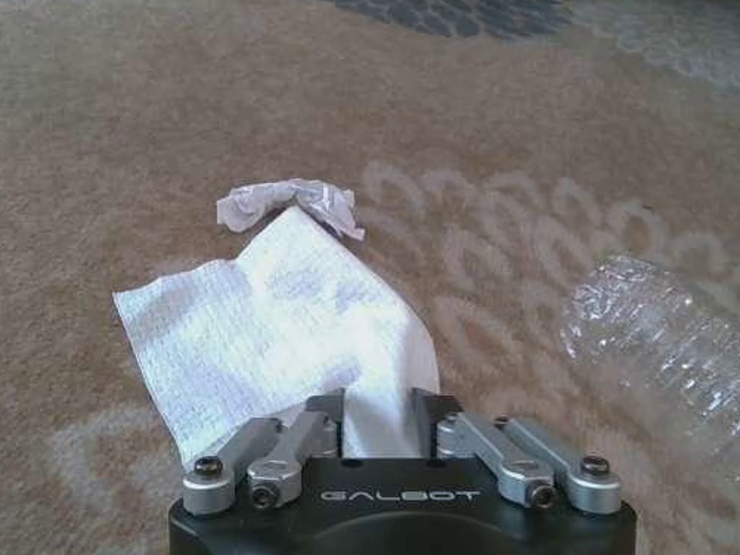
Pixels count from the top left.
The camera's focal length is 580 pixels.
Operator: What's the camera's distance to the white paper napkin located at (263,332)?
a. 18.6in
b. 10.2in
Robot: b
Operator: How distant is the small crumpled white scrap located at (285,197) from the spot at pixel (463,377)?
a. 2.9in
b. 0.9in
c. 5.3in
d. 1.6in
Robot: c
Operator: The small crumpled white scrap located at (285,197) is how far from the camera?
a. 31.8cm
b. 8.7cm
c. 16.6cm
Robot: a
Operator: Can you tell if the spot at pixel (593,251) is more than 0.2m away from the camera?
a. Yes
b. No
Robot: a
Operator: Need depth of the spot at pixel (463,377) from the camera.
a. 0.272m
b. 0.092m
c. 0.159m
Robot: a
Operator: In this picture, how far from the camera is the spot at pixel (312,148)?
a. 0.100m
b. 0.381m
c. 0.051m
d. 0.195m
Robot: b
